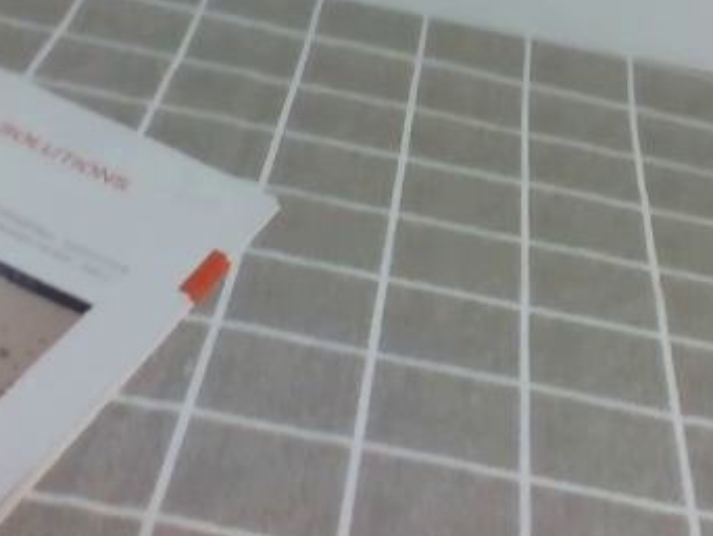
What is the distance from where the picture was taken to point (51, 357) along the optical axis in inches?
14.42

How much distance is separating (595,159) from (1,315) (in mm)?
255

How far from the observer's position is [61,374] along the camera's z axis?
36.2cm

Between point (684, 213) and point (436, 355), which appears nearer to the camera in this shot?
point (436, 355)

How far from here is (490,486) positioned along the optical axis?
36.1 cm

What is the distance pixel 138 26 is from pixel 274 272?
165 millimetres

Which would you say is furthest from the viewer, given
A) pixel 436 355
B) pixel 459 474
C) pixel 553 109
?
pixel 553 109

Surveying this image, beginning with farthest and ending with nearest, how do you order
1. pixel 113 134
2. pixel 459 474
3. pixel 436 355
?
pixel 113 134
pixel 436 355
pixel 459 474

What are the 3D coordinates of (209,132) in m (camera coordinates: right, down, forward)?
(-0.056, -0.051, 0.480)

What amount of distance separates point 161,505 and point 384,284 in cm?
12.2

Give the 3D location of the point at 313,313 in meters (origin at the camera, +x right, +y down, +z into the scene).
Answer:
(-0.014, 0.015, 0.407)

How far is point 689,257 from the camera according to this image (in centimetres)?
47.5

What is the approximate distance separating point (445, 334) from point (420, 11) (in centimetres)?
23.0

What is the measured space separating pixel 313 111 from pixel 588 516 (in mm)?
215

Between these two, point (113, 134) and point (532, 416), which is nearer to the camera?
point (532, 416)

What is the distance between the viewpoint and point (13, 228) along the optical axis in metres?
0.408

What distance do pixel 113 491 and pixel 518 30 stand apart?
1.111 feet

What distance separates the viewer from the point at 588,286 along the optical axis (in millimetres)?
447

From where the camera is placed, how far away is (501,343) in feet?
1.356

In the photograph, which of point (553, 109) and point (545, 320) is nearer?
point (545, 320)

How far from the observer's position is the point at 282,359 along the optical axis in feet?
1.270

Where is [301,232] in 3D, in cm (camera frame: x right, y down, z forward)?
(-1.9, -1.2, 43.9)

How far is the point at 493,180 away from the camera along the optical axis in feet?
1.611
